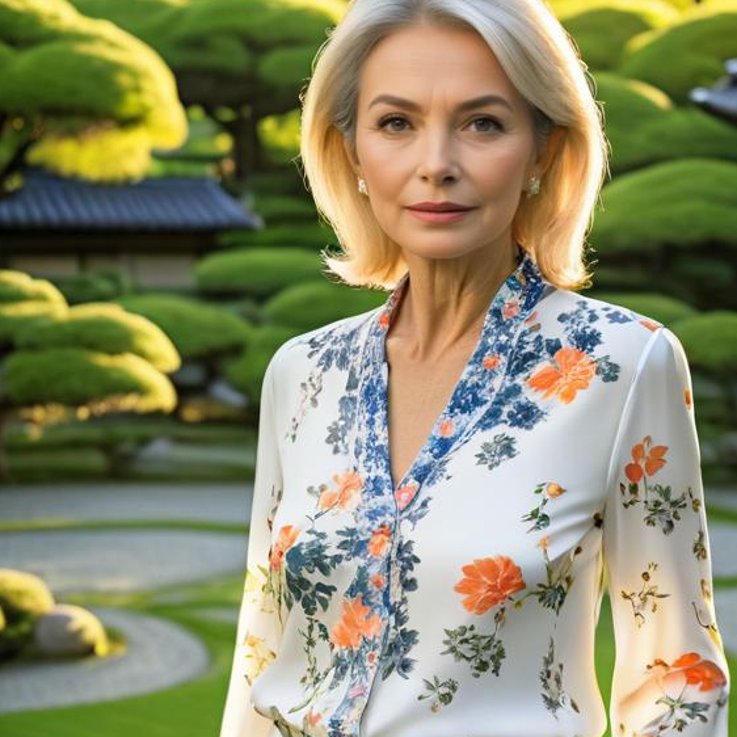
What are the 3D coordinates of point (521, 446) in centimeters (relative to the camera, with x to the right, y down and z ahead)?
(15, 7, 156)

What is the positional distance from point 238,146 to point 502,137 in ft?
59.7

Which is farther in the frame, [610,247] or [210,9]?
[210,9]

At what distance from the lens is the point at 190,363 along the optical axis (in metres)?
15.0

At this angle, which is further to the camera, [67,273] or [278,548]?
[67,273]

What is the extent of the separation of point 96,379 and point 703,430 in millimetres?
5096

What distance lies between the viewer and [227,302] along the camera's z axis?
54.1 feet

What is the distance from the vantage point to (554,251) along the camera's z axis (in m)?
1.70

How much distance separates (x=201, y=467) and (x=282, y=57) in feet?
20.9

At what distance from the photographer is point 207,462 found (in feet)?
41.0

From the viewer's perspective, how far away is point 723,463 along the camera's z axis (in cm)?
1199

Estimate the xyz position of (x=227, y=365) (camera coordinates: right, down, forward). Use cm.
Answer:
(-112, -2, 1313)

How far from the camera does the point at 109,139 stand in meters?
13.2

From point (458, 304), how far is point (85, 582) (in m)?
6.77

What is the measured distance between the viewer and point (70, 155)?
44.0 ft

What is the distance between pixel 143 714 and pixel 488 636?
4.53 meters

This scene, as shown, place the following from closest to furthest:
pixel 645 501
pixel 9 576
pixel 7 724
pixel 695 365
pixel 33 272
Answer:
pixel 645 501, pixel 7 724, pixel 9 576, pixel 695 365, pixel 33 272

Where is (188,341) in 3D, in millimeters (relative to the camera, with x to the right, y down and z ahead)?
(-1372, -200, 12657)

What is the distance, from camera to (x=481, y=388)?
5.33 feet

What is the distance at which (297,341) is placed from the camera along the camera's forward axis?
1.86 metres

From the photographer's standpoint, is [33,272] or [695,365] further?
[33,272]

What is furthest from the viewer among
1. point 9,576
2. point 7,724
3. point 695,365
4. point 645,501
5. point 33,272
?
point 33,272

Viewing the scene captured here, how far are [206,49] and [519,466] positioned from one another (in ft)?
54.0
